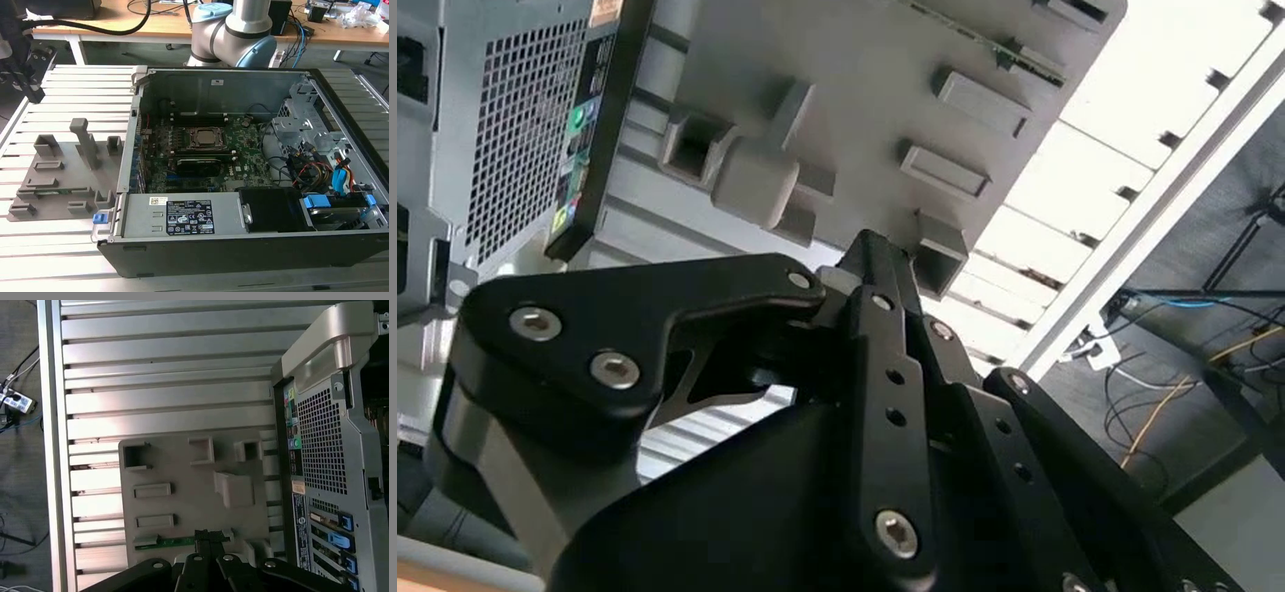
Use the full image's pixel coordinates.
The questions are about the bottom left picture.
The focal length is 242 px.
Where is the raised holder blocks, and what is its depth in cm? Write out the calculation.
Location: (234, 488)
Edges: (232, 474), (235, 507)
Apparent span = √((235 − 232)² + (507 − 474)²) = 33 px
Physical span ≈ 3.1 cm
Distance from the camera = focal length × physical span ÷ apparent span = 242 × 3.1 ÷ 33 = 22.7 cm
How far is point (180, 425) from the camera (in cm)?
37.5
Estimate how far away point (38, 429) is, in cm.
118.4
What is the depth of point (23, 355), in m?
1.219
